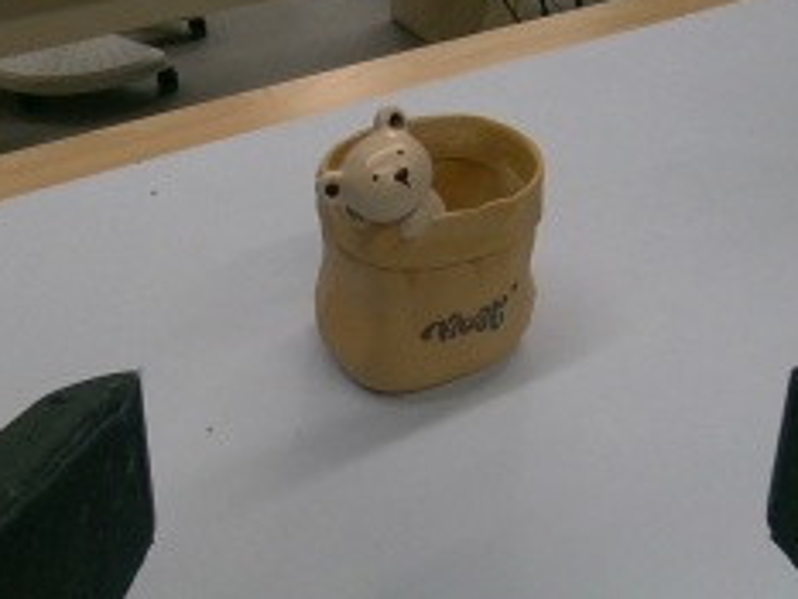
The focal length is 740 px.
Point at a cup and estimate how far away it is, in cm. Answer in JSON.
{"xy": [429, 255], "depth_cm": 23.8}
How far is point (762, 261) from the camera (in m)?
0.33
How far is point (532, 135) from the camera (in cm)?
42.5
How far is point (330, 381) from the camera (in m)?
0.29
